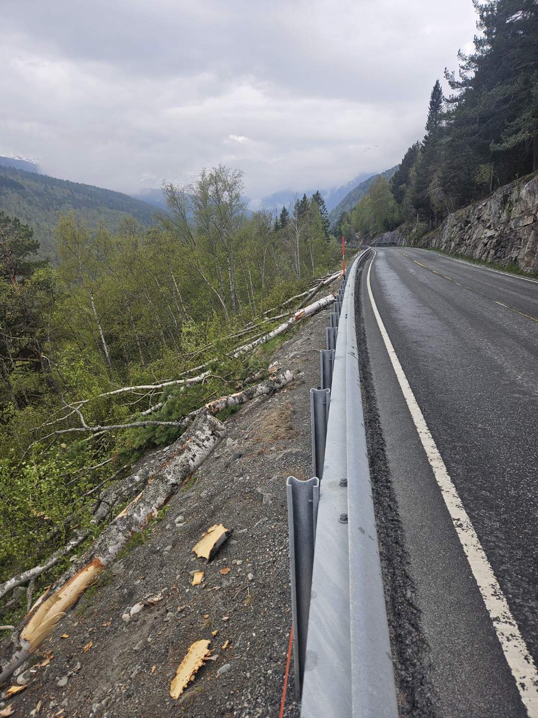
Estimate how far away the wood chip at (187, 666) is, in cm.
222.9
